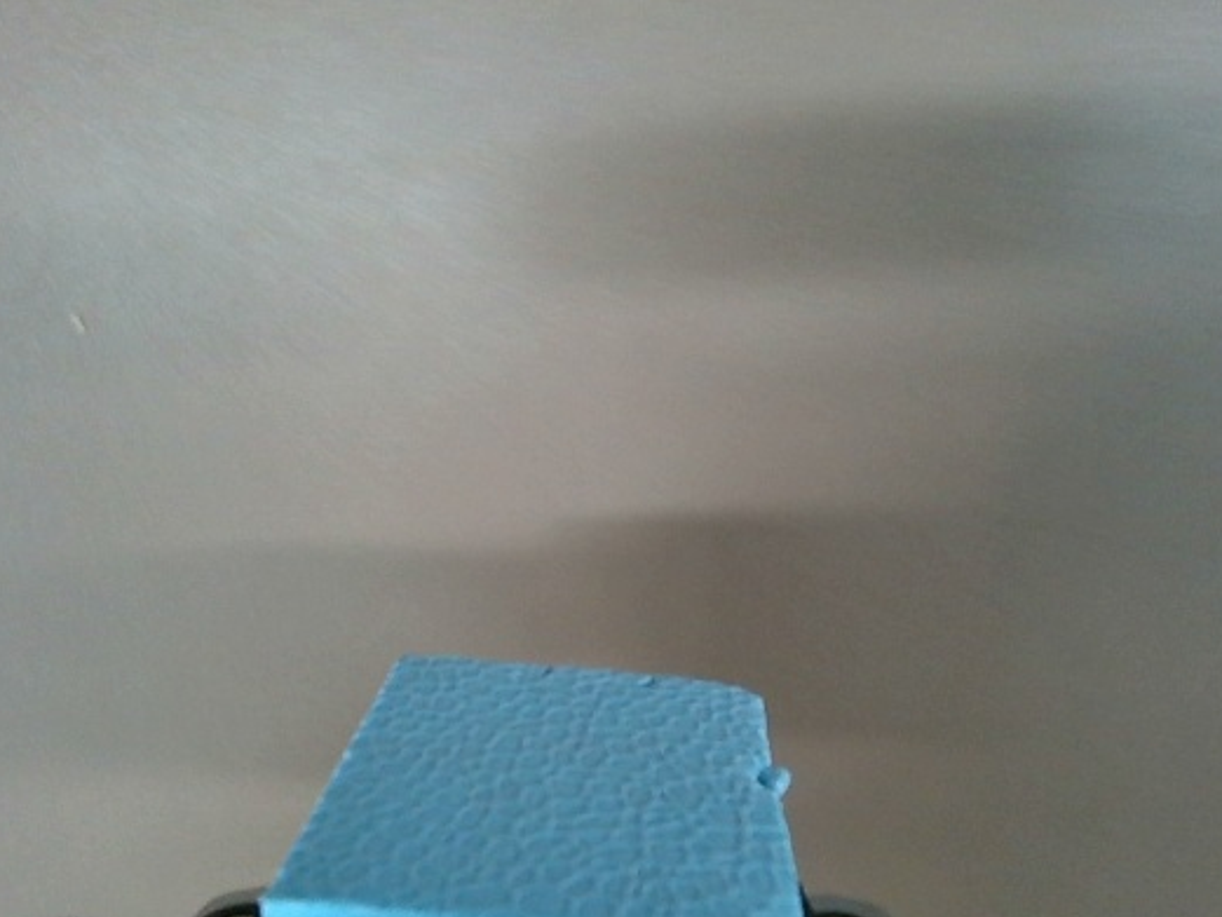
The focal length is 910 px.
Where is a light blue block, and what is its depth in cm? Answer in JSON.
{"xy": [533, 887], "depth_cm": 10.0}
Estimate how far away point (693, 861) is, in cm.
10.6
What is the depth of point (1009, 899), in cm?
24.4
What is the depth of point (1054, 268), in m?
0.189
